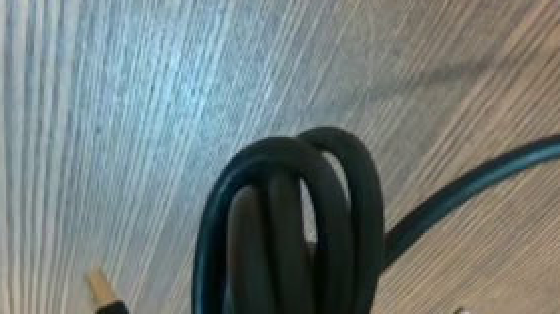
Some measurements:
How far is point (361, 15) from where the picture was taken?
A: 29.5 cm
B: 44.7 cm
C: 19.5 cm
C
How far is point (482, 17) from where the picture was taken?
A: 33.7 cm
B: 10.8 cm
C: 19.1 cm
C
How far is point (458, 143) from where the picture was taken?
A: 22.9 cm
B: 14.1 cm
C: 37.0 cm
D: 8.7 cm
A
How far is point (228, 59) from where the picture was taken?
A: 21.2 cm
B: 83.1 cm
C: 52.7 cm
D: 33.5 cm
A
